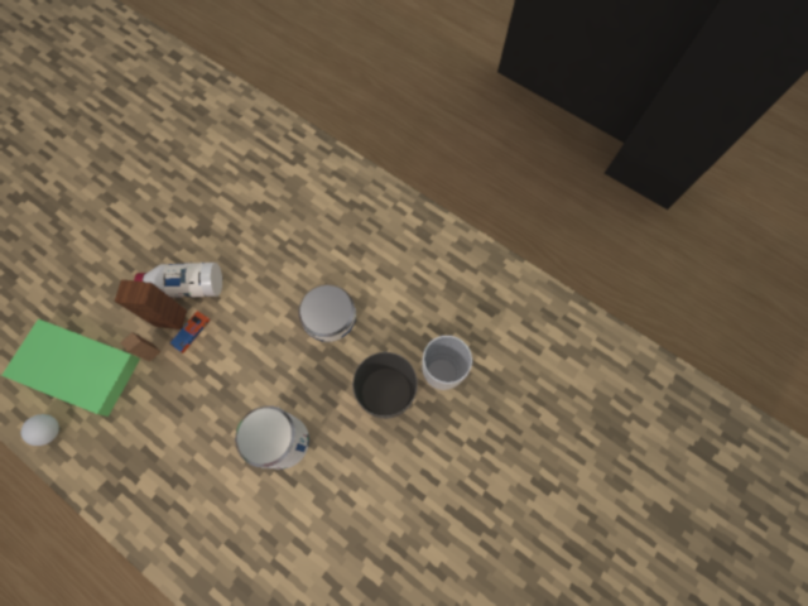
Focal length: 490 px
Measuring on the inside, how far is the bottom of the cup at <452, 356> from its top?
9.4 cm.
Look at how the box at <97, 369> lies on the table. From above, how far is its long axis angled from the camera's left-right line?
20°.
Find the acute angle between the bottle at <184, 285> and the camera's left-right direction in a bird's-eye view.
3°.
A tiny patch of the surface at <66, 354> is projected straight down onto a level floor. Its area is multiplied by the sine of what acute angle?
90°.
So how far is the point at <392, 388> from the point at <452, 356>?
10.2 cm.
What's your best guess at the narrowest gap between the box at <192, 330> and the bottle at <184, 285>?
2.1 cm.
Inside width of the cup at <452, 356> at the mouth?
6.1 cm.
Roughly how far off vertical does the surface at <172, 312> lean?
0°.
